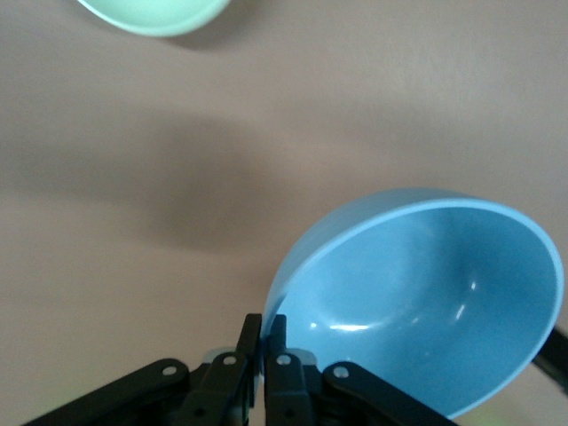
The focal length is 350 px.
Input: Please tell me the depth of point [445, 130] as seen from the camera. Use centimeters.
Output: It's 34.6 centimeters away.
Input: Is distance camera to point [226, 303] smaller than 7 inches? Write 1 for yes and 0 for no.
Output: 0
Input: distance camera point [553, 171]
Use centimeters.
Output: 37.8 centimeters from the camera.
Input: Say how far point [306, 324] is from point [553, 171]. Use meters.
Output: About 0.358 meters, straight-line.
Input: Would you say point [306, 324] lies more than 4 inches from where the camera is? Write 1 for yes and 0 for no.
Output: 1
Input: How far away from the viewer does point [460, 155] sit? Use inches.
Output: Close to 14.1 inches.
